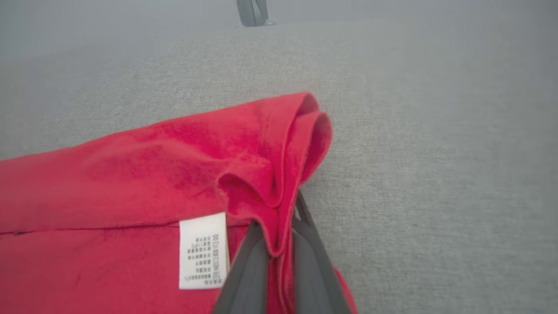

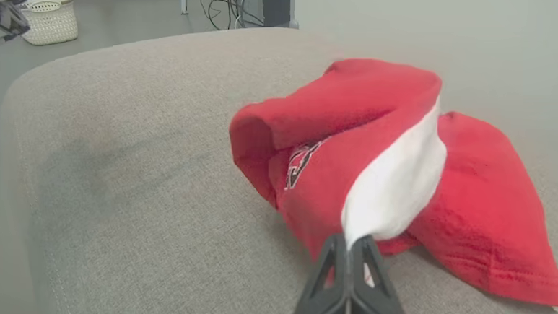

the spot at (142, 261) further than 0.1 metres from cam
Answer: yep
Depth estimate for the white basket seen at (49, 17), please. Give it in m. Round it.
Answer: 1.65 metres
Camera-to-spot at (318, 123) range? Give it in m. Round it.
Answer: 0.16 metres
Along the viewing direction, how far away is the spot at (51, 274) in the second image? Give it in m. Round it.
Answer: 0.26 metres
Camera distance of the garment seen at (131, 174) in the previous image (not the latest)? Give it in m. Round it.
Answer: 0.14 metres
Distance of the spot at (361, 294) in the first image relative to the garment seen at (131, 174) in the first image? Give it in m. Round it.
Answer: 0.15 metres
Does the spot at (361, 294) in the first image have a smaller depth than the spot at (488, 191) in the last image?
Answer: yep
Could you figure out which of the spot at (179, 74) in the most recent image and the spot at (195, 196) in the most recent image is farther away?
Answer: the spot at (179, 74) in the most recent image
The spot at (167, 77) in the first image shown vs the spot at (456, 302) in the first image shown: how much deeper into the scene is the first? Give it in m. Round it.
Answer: 0.12 metres
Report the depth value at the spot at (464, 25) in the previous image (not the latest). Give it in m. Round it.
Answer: 0.22 metres
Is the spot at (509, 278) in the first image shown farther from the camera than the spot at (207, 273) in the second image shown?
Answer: nope
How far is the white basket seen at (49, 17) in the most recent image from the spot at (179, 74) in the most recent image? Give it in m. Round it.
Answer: 1.46 metres
